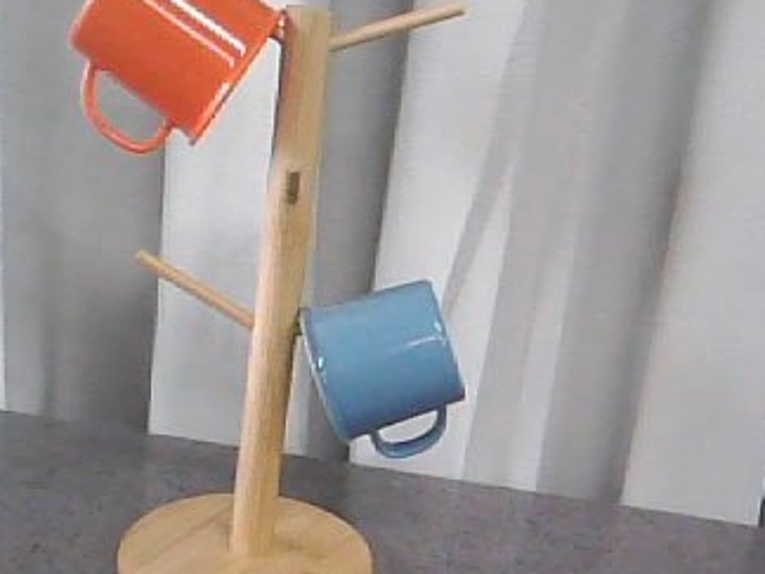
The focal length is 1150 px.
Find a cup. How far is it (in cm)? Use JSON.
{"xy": [383, 362], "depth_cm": 55.4}
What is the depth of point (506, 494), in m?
0.756
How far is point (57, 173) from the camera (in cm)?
70.7
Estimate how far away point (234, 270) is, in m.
0.709
